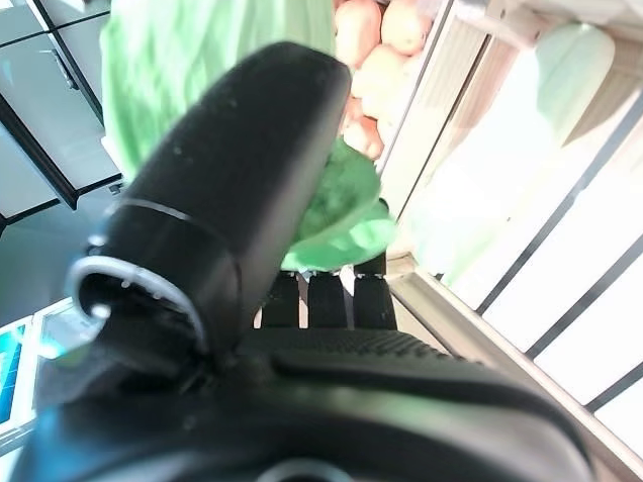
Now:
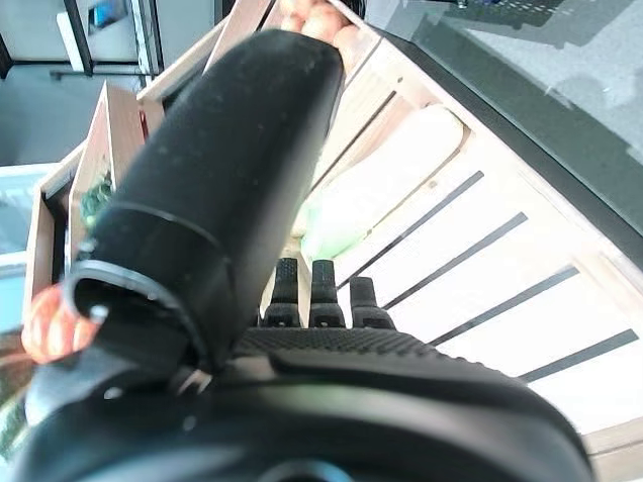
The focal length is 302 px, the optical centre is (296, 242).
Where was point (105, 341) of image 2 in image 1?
on the gripper
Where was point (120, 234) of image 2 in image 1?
on the gripper
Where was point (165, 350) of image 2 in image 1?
on the gripper
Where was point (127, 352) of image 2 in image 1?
on the gripper
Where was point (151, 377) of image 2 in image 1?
on the gripper
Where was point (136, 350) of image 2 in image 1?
on the gripper
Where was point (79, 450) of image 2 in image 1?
on the gripper
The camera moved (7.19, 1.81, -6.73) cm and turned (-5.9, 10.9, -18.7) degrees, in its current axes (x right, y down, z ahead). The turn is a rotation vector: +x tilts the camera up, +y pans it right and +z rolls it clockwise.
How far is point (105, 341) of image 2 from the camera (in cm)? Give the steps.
In image 1: it moves with the camera, so can't triangulate
Depth ≈ 5.1 cm
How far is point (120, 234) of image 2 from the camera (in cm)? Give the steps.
In image 1: it moves with the camera, so can't triangulate
Depth ≈ 5.1 cm
